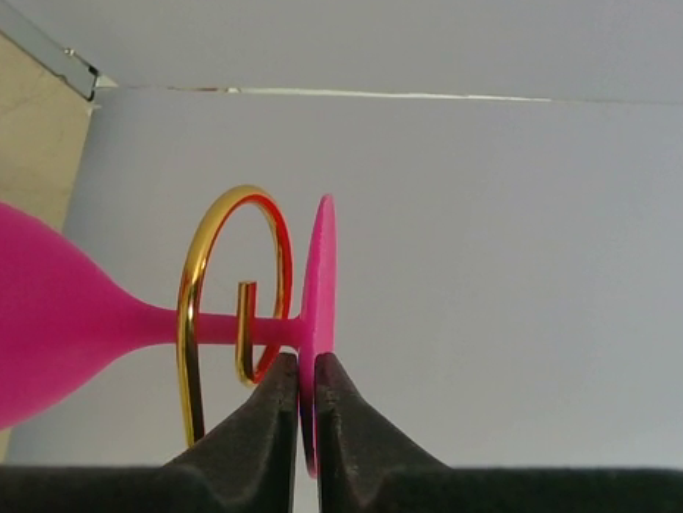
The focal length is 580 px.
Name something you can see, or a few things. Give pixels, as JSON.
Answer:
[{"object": "rack", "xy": [191, 287]}]

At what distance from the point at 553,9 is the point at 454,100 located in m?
0.12

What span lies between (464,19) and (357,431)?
0.34 m

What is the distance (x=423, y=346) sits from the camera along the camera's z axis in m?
0.42

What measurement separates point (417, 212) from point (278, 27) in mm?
168

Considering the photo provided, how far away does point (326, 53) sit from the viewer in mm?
436

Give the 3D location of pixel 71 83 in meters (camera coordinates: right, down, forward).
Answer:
(-0.224, -0.144, 0.473)

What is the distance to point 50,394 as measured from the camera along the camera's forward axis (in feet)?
0.52

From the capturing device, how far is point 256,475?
0.222 ft

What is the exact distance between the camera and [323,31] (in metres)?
0.41

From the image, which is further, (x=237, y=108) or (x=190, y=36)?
(x=237, y=108)

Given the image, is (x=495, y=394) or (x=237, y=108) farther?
(x=237, y=108)

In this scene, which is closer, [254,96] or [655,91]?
[655,91]

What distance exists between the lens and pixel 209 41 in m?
0.44

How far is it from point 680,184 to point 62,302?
16.18 inches

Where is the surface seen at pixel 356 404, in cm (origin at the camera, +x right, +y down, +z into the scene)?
(0.3, 2.7, 10.2)

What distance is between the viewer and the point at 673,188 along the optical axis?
0.41 metres

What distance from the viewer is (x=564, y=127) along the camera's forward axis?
17.41 inches
